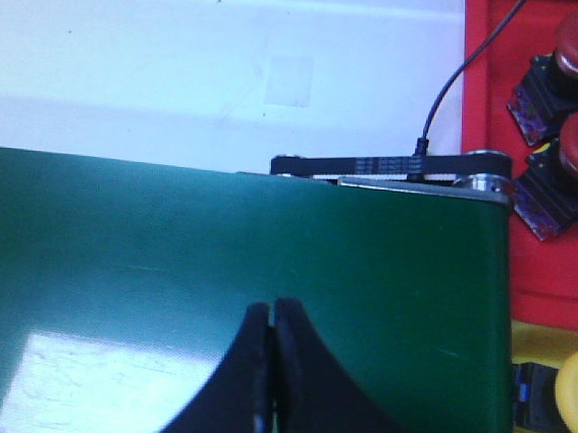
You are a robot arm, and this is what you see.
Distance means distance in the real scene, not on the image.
<question>Say how far the point at (487,275) is from the point at (187,59).</question>
<answer>24.9 cm</answer>
<question>Range to the point at (301,312)?</question>
<answer>10.7 cm</answer>
<question>Tell me how far into the scene the point at (7,260) sits, measured from the camera.</question>
<answer>22.7 cm</answer>
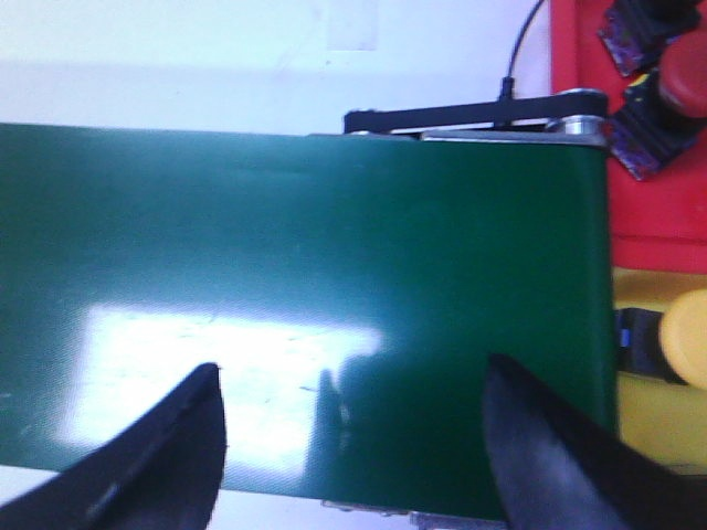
<question>Say how far the point at (62,106) is from the point at (338,457).</question>
<answer>26.8 cm</answer>
<question>Range to the point at (62,106)?</question>
<answer>33.2 cm</answer>
<question>Tell me how far into the scene the point at (667,379) sits, measured from the camera.</question>
<answer>23.8 cm</answer>
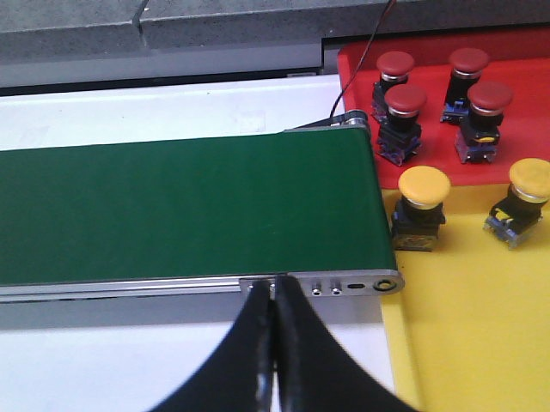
<question>Say how far the point at (534,154) is from the point at (354,239).</question>
<answer>25.2 cm</answer>
<question>Range to the point at (513,304)?</question>
<answer>33.1 cm</answer>
<question>Tell me how far into the scene the point at (502,94) sits, measured from the camera.</question>
<answer>38.1 cm</answer>
